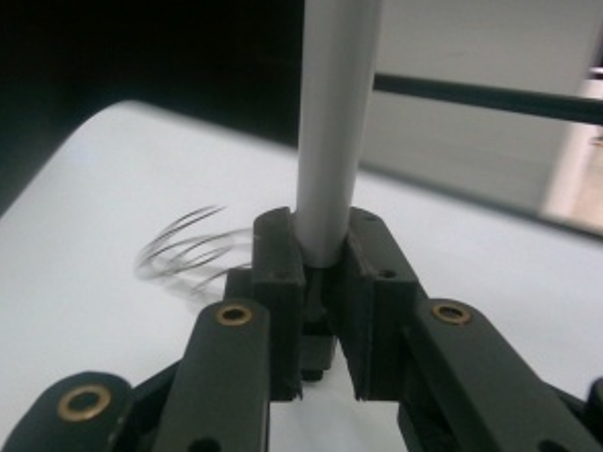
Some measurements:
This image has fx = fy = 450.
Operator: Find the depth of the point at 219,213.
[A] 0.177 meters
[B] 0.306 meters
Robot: A
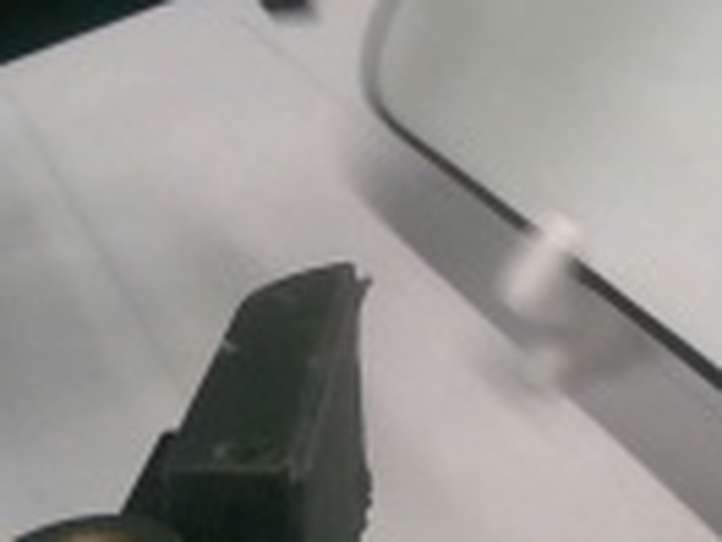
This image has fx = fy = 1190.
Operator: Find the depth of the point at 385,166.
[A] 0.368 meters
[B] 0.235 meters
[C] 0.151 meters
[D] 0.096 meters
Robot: A
